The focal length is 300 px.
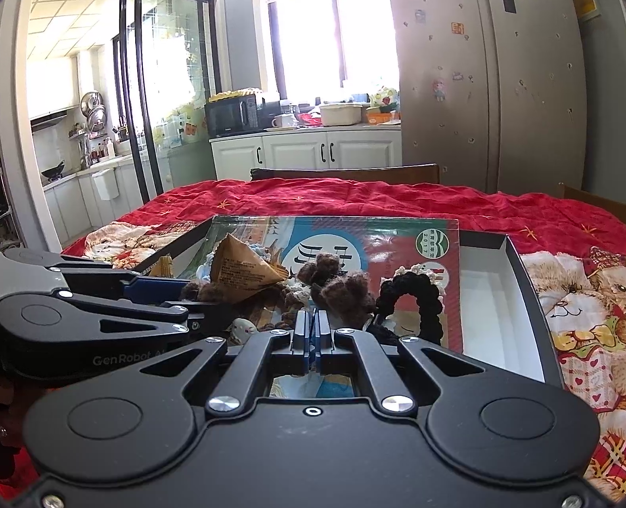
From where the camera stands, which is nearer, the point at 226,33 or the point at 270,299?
the point at 270,299

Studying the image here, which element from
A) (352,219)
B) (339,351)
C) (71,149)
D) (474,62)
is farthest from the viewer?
(71,149)

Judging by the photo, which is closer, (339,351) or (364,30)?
(339,351)

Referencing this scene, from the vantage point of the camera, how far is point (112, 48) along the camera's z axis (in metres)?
2.353

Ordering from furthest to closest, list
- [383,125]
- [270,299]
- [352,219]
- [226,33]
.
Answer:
[226,33], [383,125], [352,219], [270,299]

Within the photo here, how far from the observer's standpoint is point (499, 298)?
205 mm

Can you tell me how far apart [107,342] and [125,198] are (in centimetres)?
289.1

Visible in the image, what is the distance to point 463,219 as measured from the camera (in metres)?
0.349

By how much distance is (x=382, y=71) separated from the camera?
1703 mm

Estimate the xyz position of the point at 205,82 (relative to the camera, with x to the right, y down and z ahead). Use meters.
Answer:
(-0.849, -1.349, 1.935)

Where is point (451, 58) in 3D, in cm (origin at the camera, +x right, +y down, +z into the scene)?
(56.8, -79.7, 91.2)

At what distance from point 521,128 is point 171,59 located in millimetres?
2216

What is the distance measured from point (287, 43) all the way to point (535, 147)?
1876 millimetres

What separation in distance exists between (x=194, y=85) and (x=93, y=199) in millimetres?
1892

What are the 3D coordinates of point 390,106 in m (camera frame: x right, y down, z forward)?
(0.462, -0.879, 1.564)

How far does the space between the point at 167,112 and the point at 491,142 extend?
1.931 meters

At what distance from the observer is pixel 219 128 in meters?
1.905

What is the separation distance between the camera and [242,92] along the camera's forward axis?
1.743 metres

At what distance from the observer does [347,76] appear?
1.817 metres

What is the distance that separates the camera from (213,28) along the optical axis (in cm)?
177.5

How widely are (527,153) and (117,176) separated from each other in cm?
308.4

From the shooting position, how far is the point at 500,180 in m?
1.066

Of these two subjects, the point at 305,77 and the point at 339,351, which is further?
the point at 305,77
